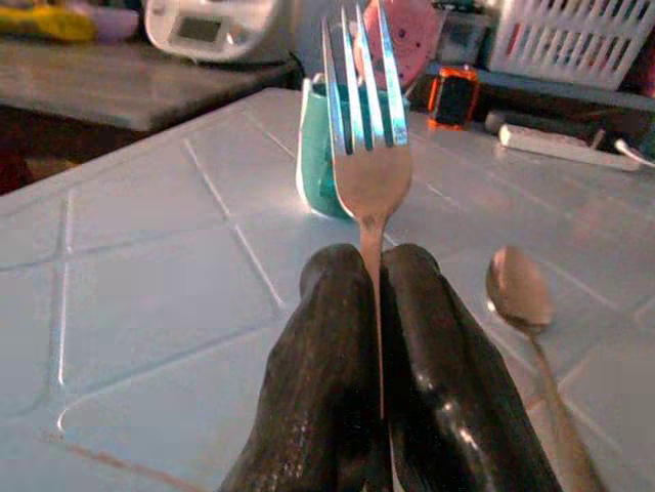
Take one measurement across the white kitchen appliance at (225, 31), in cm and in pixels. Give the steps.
Actual size ≈ 30.0 cm
Edges: (146, 31), (292, 31)
Size in pixels = 292 − 146 = 146 px
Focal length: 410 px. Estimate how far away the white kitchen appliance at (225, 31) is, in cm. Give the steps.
Distance = focal length × actual size / size in pixels = 410 × 30.0 / 146 = 84.2 cm
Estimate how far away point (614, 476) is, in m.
0.156
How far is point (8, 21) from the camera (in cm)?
85.2
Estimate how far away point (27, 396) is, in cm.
15.4
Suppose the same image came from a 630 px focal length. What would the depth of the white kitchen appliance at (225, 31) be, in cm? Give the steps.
Distance = focal length × actual size / size in pixels = 630 × 30.0 / 146 = 129.5 cm
